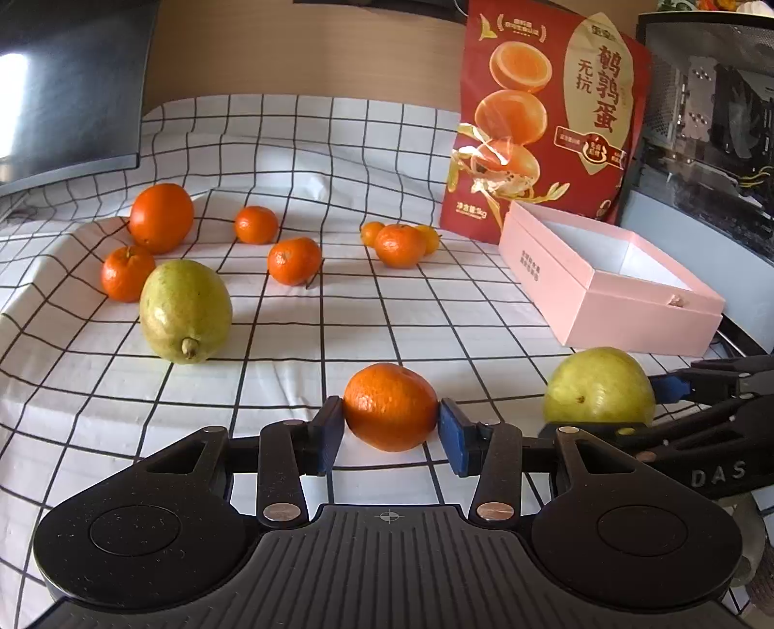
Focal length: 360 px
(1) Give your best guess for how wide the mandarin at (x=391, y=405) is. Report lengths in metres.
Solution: Around 0.037 m
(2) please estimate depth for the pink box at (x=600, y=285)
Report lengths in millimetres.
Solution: Around 233 mm
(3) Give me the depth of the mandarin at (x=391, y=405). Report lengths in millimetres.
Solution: Around 129 mm
